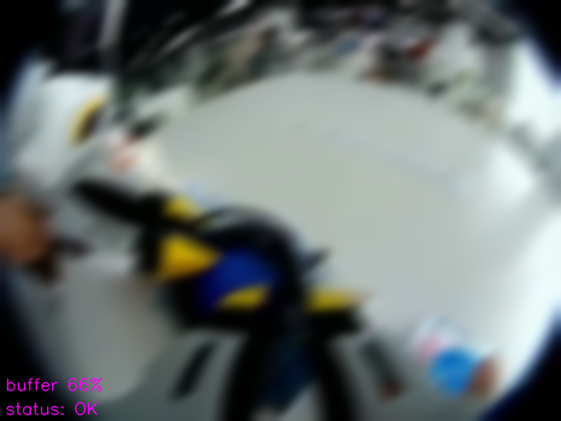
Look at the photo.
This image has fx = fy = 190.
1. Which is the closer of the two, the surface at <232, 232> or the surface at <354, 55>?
surface at <232, 232>
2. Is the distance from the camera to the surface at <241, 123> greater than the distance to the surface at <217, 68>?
nope
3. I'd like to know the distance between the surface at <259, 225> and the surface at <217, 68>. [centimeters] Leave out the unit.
484.8
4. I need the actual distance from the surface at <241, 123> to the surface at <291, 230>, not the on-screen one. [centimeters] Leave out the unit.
28.7
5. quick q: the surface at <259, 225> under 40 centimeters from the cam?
yep
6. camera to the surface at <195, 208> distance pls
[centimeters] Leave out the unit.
18.3
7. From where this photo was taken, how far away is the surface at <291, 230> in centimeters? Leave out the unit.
17.1
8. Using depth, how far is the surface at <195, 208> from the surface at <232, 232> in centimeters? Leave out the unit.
6.3
